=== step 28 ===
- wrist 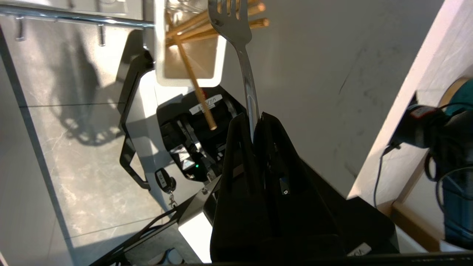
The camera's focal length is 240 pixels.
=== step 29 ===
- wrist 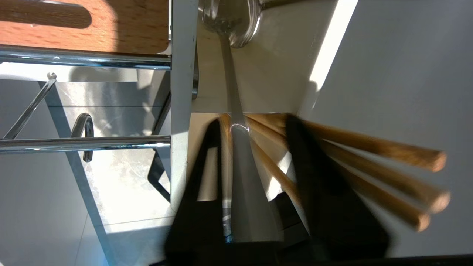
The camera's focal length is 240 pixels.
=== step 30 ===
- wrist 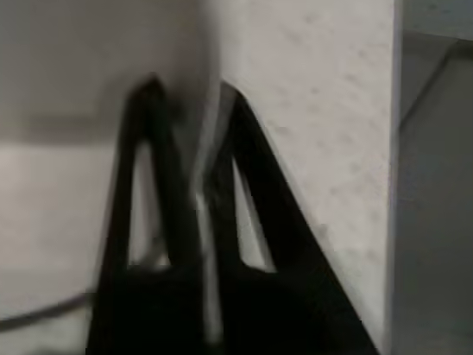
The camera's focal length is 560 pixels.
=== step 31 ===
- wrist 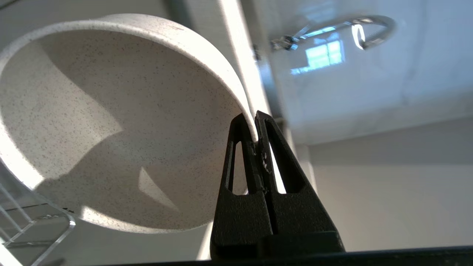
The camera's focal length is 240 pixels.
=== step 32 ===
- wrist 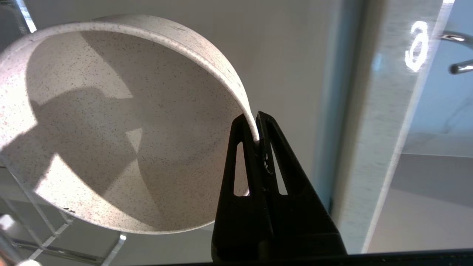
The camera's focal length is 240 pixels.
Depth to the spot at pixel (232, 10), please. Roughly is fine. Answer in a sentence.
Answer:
The spot at pixel (232, 10) has a depth from the camera of 0.22 metres.
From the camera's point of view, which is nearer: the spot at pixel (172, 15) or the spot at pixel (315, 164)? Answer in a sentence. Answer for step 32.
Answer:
Of the spot at pixel (172, 15) and the spot at pixel (315, 164), nearest the camera position is the spot at pixel (172, 15).
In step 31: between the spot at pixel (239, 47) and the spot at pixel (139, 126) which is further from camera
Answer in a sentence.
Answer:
Of the spot at pixel (239, 47) and the spot at pixel (139, 126), the camera is farther from the spot at pixel (239, 47).
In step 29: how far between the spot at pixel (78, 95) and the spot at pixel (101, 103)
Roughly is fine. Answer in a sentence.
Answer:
The distance from the spot at pixel (78, 95) to the spot at pixel (101, 103) is 0.07 metres.
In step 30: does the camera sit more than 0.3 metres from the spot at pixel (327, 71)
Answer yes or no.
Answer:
no
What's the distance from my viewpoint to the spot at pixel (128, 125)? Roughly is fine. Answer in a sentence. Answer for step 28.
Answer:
The range from the camera to the spot at pixel (128, 125) is 0.65 metres.
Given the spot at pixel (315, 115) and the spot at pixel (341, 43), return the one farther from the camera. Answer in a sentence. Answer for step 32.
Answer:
Between the spot at pixel (315, 115) and the spot at pixel (341, 43), the more distant from the lens is the spot at pixel (315, 115).
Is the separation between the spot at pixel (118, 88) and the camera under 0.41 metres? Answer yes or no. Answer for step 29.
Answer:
no
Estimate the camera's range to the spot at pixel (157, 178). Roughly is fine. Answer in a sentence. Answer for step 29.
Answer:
Looking through the camera, the spot at pixel (157, 178) is about 0.67 metres away.
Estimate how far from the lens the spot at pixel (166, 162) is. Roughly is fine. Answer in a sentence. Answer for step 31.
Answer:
The range from the camera to the spot at pixel (166, 162) is 0.19 metres.
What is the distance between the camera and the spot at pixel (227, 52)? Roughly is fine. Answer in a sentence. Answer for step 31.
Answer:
In camera coordinates, the spot at pixel (227, 52) has a depth of 0.27 metres.
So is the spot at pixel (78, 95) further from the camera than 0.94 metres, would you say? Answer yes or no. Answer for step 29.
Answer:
no
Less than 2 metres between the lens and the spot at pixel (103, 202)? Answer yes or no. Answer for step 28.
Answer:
yes
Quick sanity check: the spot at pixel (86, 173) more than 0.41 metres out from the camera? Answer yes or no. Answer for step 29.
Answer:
yes
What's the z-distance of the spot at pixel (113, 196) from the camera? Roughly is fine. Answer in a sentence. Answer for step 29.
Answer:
By my estimate, the spot at pixel (113, 196) is 0.98 metres from the camera.
